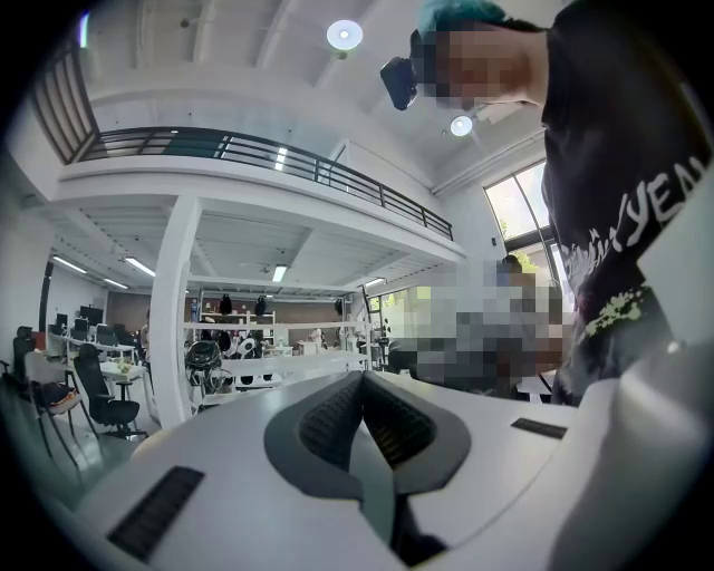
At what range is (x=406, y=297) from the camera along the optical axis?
222.12 inches

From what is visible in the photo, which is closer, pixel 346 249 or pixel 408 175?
pixel 346 249

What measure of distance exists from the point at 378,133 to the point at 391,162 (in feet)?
2.604

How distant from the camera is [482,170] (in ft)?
11.218

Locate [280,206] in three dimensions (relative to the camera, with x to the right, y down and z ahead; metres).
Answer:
(-0.884, -0.903, 1.690)

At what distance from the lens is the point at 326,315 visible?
6794 millimetres

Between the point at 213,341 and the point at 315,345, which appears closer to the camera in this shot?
the point at 213,341

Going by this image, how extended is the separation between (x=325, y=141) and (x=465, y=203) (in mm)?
4128

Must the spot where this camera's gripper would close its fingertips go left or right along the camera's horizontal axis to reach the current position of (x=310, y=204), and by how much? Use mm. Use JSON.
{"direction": "left", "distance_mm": 601}

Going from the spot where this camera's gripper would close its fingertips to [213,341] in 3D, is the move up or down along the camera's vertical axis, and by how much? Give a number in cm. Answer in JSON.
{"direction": "down", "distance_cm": 50.5}

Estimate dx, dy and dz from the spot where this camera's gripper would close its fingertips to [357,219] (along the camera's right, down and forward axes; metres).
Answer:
(-0.033, -1.007, 2.153)

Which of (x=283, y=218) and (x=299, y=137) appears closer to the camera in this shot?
(x=283, y=218)

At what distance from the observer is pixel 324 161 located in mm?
2351

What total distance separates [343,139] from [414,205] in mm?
2264

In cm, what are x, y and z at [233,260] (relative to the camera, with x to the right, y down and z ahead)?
(-279.5, -59.5, 322.8)

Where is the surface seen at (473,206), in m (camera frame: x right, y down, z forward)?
(3.230, -2.276, 3.981)

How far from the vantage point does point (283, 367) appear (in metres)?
1.578

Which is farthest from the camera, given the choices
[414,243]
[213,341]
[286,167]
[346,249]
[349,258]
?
[349,258]

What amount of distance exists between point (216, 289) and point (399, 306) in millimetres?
5324

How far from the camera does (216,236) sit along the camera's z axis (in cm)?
231.5

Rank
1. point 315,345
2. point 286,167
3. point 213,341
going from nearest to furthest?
point 213,341 → point 286,167 → point 315,345

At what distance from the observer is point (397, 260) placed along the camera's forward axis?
3.763 meters

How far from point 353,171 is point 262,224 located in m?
1.790

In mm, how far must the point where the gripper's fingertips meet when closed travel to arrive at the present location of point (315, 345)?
6692

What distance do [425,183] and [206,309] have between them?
8.294 meters

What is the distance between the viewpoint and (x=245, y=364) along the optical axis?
1.515 m

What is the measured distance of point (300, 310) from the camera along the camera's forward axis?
20.516ft
